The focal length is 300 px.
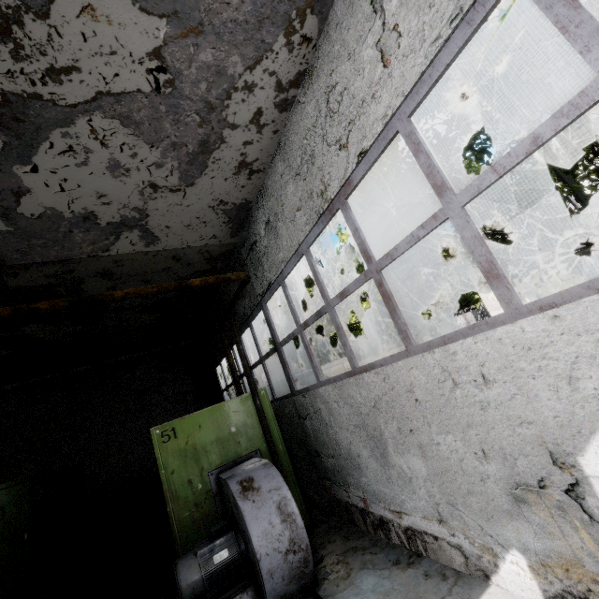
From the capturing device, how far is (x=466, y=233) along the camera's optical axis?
291 centimetres

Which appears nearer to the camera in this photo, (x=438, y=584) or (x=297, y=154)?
(x=438, y=584)

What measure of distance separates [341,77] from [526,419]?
14.4 feet

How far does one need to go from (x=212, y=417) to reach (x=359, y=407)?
253 cm

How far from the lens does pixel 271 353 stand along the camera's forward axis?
7.77 m

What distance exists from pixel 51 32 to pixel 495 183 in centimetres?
464

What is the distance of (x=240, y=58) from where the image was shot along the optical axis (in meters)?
3.94

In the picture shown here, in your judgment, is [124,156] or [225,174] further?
[225,174]

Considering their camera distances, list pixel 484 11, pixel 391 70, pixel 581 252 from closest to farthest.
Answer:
pixel 484 11 → pixel 391 70 → pixel 581 252

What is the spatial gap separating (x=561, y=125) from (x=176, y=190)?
5528 mm

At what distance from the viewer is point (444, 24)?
2.69 metres

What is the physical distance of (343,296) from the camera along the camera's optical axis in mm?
4738

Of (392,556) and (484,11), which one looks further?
(392,556)

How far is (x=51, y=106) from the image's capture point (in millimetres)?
3668

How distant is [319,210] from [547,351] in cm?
344

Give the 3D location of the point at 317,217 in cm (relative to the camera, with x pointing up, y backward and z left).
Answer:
(133, -487, -30)

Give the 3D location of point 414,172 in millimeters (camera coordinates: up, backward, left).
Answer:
(3454, -8156, -3122)

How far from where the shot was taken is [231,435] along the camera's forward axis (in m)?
5.21

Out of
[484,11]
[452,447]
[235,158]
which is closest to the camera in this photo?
[484,11]

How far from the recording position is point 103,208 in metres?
5.42

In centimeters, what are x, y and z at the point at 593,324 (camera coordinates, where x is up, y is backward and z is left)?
(-18, -220, -217)

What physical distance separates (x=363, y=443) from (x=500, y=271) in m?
3.54

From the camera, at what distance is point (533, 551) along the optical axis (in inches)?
114
